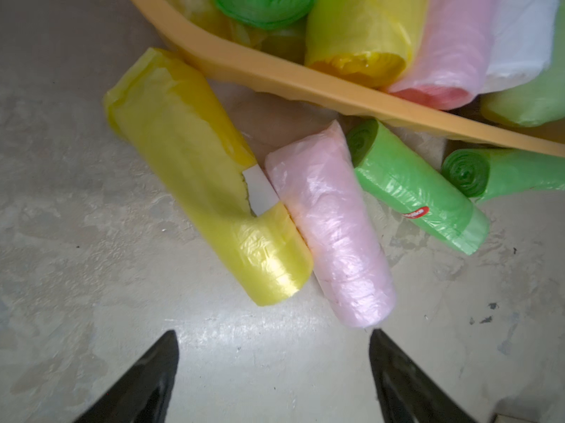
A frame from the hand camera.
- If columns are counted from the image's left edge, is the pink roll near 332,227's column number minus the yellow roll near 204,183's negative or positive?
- Positive
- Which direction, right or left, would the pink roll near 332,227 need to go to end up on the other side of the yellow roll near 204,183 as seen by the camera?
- Left
